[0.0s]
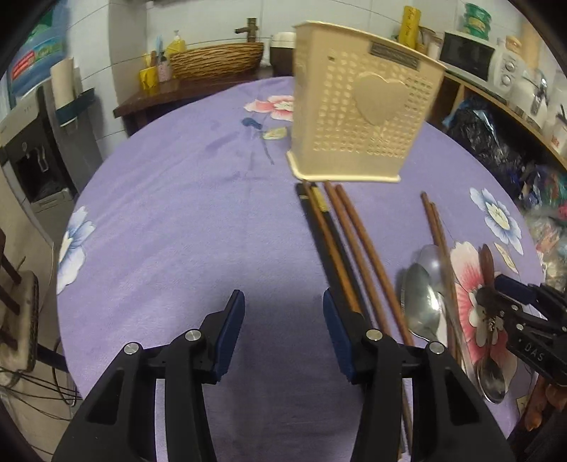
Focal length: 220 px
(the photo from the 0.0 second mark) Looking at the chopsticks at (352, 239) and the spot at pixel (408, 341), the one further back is the chopsticks at (352, 239).
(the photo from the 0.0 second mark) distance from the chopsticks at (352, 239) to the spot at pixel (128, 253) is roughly 7.2 inches
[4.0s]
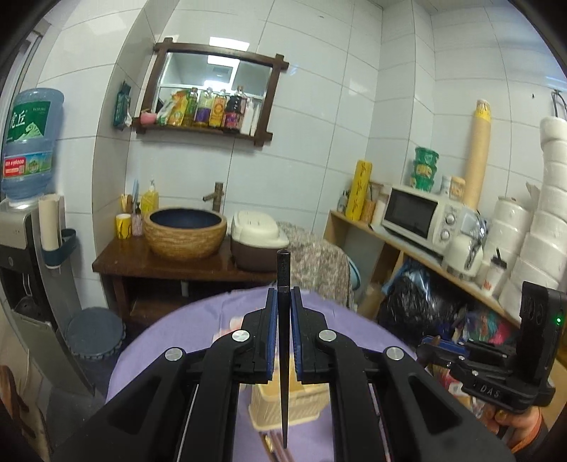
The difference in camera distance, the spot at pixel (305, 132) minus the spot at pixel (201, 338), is 28.2 inches.
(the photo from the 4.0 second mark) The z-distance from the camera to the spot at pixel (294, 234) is 42.6 inches.
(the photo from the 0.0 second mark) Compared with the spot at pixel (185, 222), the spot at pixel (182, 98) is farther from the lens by 15.5 inches.
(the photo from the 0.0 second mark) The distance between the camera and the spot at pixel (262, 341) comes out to 4.6 inches.
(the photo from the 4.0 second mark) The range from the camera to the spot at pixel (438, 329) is 25.2 inches.
